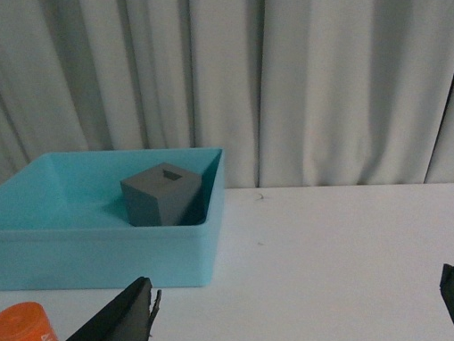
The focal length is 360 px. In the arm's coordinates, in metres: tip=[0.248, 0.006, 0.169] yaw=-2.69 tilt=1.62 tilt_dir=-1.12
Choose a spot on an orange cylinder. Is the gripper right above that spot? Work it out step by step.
Orange cylinder: at (22, 336)
Spot straight below the gripper: below the picture
Error right in the picture: about -0.218 m
Error up in the picture: about 0.141 m
Picture right, in the arm's axes = (cos(yaw), sin(yaw)) = (cos(-2.69), sin(-2.69)) = (-0.900, -0.436)
Picture up, in the arm's axes = (-sin(yaw), cos(yaw)) = (0.436, -0.900)
Move = error right * picture right + error up * picture up = -0.218 * (-0.900, -0.436) + 0.141 * (0.436, -0.900) = (0.258, -0.032) m
Target = tip + move = (0.248, 0.006) + (0.258, -0.032) = (0.506, -0.026) m
Distance to move = sqrt(0.258^2 + (-0.032)^2) = 0.260 m
Lined up (within 0.02 m)? 0.260 >= 0.02, so no
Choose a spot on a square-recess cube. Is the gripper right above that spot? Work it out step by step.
Square-recess cube: at (162, 195)
Spot straight below the gripper: below the picture
Error right in the picture: about -0.143 m
Error up in the picture: about 0.374 m
Picture right, in the arm's axes = (cos(yaw), sin(yaw)) = (cos(-2.69), sin(-2.69)) = (-0.900, -0.436)
Picture up, in the arm's axes = (-sin(yaw), cos(yaw)) = (0.436, -0.900)
Move = error right * picture right + error up * picture up = -0.143 * (-0.900, -0.436) + 0.374 * (0.436, -0.900) = (0.292, -0.274) m
Target = tip + move = (0.248, 0.006) + (0.292, -0.274) = (0.540, -0.268) m
Distance to move = sqrt(0.292^2 + (-0.274)^2) = 0.400 m
Lined up (within 0.02 m)? 0.400 >= 0.02, so no
